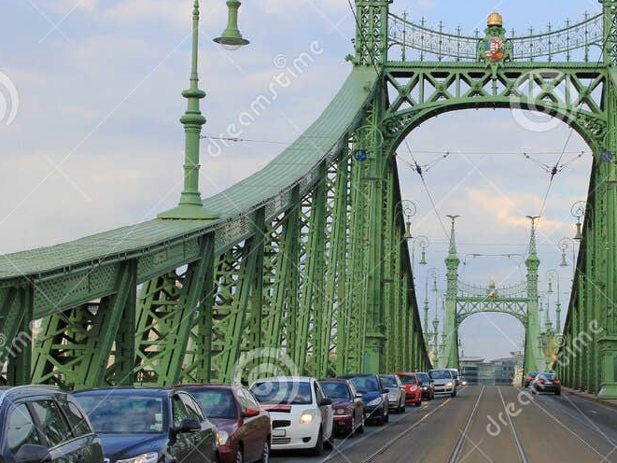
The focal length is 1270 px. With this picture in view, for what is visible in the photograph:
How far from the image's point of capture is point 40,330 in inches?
765

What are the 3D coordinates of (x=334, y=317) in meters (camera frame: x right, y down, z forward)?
(0.93, 3.05, 44.78)

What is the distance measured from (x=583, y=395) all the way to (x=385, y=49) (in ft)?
94.9

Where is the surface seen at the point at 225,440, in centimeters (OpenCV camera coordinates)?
(-116, 293, 1787)

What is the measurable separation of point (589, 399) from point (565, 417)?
67.8 ft

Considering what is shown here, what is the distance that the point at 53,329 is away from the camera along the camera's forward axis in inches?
776

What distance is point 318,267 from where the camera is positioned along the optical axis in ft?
134

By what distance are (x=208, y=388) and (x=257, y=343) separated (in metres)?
10.5

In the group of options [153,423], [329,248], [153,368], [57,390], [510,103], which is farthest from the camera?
[510,103]

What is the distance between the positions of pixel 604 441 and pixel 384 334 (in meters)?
26.7

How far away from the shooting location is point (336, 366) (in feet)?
152

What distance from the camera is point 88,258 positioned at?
18.8m

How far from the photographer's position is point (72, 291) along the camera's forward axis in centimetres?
1826

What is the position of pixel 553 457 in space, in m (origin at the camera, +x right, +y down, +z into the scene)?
(4.71, 4.36, 24.05)

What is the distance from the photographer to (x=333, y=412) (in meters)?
29.3

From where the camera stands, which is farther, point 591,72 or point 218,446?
point 591,72

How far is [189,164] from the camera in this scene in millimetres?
23962

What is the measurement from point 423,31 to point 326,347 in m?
17.8

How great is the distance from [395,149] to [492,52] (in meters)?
6.09

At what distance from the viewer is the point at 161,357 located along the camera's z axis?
23902 mm

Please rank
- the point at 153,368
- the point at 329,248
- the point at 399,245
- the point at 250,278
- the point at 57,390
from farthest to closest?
the point at 399,245, the point at 329,248, the point at 250,278, the point at 153,368, the point at 57,390

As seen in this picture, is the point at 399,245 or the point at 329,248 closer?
the point at 329,248

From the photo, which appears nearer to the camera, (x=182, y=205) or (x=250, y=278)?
(x=182, y=205)
